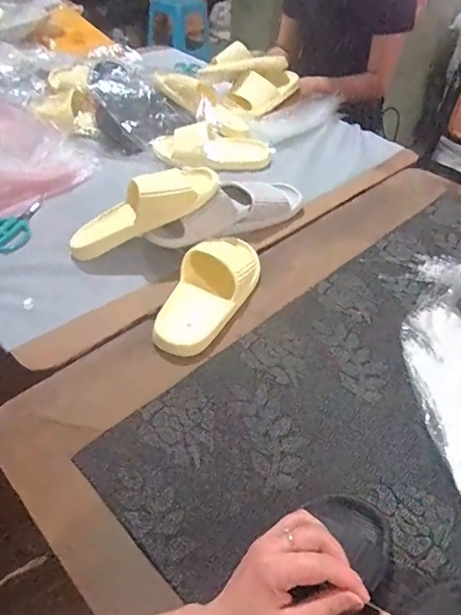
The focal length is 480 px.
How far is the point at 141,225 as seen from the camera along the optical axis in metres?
0.73

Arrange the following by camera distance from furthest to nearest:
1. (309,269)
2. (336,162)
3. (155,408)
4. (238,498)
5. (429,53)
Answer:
(429,53)
(336,162)
(309,269)
(155,408)
(238,498)

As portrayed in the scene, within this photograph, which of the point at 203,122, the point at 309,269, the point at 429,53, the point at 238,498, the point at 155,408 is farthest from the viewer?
the point at 429,53

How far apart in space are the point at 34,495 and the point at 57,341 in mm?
201

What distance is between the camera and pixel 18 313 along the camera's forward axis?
26.61 inches

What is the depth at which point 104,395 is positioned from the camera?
2.015 feet

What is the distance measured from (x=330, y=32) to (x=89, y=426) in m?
1.28

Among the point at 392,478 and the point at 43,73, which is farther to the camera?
the point at 43,73

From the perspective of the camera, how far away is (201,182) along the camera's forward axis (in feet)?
2.38

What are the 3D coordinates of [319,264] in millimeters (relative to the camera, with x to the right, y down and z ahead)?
(153, -75, 827)

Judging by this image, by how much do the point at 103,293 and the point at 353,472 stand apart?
43.3cm

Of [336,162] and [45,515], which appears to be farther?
[336,162]

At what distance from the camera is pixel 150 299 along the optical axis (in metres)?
0.70

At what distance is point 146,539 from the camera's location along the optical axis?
18.45 inches

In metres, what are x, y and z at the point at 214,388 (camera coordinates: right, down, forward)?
(-0.021, 0.104, 0.610)

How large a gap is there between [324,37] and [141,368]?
3.916 ft

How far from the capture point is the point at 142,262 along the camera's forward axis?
74.6cm

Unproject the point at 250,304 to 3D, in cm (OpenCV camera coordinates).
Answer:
(3.0, -0.5, 72.6)

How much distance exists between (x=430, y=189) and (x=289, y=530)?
0.81m

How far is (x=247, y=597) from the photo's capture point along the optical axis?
0.36 metres

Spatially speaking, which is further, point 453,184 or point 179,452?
point 453,184

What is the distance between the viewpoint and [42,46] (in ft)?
4.54

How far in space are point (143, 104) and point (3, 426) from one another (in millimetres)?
727
